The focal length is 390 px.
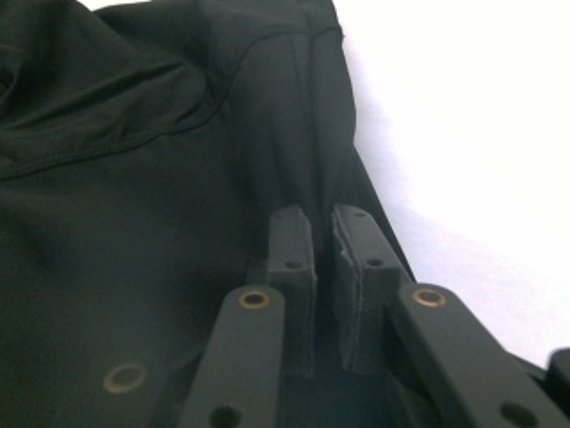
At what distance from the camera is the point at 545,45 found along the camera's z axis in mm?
188

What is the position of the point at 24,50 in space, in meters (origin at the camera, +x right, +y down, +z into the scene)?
(-0.143, -0.089, 0.209)

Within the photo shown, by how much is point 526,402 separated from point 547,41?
20.3 cm

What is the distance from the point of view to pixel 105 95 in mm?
203

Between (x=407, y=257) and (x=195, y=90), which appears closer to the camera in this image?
(x=407, y=257)

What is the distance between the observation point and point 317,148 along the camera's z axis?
0.462 feet

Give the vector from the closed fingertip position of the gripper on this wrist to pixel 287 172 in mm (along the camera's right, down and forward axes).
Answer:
(-7, -24, 30)

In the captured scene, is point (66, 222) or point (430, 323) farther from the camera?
point (66, 222)

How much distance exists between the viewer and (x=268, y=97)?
0.151m

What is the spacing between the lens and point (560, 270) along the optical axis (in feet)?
0.470

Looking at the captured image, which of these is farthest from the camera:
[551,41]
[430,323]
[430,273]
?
[551,41]

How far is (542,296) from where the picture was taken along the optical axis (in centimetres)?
14.1

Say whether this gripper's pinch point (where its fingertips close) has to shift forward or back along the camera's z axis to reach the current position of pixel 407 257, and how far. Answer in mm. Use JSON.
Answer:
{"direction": "forward", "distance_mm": 42}

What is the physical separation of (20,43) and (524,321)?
0.276m

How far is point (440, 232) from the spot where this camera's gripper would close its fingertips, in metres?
0.069

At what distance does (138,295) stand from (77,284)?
2.9 centimetres

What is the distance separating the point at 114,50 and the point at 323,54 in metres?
0.120

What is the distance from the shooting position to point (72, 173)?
0.184 meters

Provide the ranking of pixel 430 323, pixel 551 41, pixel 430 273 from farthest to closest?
1. pixel 551 41
2. pixel 430 273
3. pixel 430 323

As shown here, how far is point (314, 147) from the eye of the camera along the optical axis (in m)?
0.143

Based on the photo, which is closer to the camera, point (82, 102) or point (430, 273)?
point (430, 273)

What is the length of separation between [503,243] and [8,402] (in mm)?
197

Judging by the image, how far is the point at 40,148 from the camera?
7.53 inches

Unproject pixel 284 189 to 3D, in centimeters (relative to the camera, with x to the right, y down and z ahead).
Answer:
(0.0, -0.9, 14.5)

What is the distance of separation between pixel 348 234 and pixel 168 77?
0.152 m

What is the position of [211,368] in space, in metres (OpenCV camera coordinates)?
(-0.011, 0.022, 0.056)

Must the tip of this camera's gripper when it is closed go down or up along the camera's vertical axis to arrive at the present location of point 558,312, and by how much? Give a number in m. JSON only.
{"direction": "down", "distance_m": 0.027}
